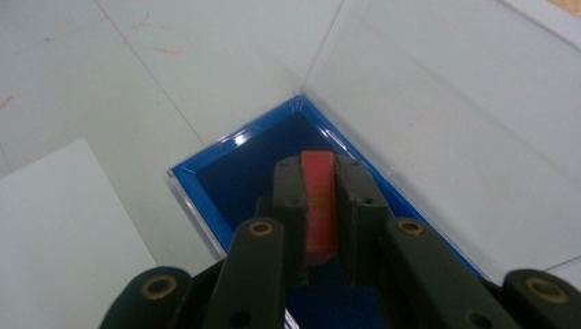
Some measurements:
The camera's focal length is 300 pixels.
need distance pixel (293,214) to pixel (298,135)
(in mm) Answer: It's about 87 mm.
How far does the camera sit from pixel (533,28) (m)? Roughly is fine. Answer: Looks like 0.24 m.
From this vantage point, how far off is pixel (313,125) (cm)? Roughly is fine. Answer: Roughly 16 cm.
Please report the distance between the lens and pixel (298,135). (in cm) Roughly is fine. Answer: Close to 16 cm.
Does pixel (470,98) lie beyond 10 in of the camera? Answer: No.
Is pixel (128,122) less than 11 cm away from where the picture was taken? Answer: No.
